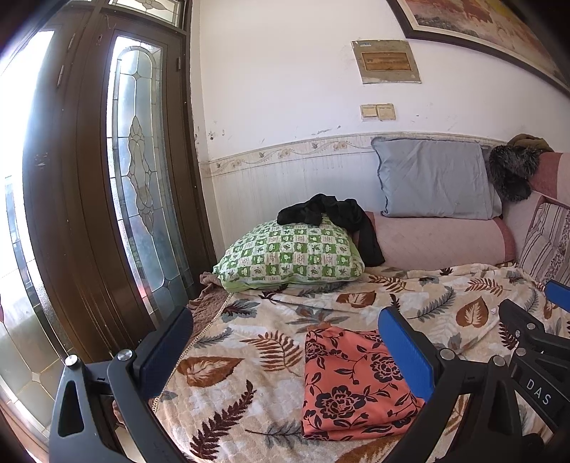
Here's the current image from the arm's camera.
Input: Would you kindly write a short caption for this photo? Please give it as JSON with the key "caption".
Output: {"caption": "Robot grippers in a room with leaf-patterned bedding, assorted pillows and a tall door with decorative glass"}
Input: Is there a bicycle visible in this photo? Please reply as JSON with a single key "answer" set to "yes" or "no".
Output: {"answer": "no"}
Input: Depth to the cloth seen at (348, 384), please. (in centimeters) Number only.
Output: 31.7
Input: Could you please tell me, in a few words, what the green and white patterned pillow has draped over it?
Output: A black garment or cloth
